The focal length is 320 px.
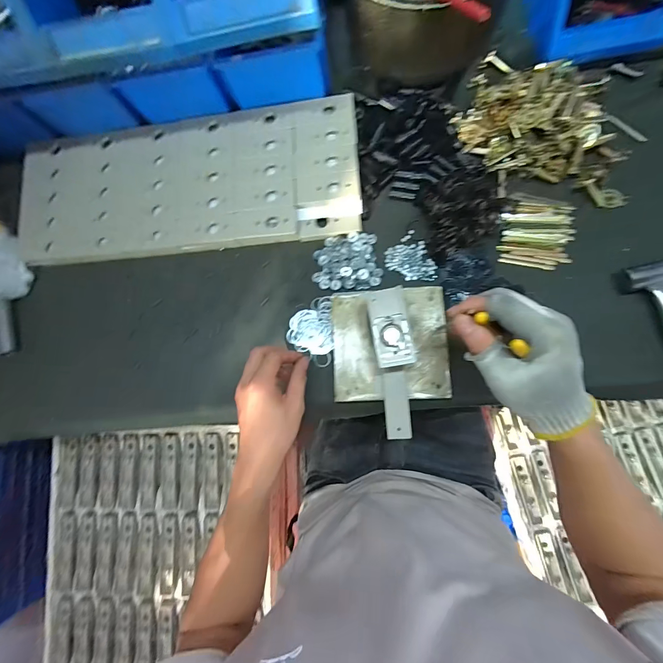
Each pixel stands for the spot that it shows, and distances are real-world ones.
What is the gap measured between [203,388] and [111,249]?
0.273 meters

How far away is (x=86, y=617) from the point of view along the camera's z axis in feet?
2.265

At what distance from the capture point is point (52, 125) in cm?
52.1

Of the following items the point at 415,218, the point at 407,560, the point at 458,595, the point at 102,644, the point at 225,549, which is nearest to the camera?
the point at 458,595

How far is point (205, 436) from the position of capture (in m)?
0.692

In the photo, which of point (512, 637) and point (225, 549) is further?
point (225, 549)

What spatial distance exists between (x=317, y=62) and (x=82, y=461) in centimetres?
89.3

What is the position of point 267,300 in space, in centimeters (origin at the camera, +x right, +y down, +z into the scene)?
(-9.7, -4.7, 49.3)

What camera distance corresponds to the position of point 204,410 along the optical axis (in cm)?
48.3

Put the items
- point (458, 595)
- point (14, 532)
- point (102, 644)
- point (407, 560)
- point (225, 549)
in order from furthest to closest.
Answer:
point (14, 532)
point (102, 644)
point (225, 549)
point (407, 560)
point (458, 595)

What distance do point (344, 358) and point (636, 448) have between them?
0.784 m

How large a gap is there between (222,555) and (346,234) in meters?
0.442

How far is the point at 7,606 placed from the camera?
2.627ft

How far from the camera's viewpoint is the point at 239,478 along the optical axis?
367 millimetres

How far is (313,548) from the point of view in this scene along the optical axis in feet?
1.519

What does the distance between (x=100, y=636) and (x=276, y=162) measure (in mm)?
1007

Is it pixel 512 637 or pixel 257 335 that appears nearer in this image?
pixel 512 637

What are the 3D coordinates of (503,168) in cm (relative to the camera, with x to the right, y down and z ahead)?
(24.0, -22.7, 45.1)

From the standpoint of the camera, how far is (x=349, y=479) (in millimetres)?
528

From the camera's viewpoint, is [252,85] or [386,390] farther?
[252,85]

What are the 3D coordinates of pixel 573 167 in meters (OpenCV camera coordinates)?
(0.331, -0.224, 0.443)

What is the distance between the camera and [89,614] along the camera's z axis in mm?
686

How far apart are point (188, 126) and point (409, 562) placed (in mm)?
671
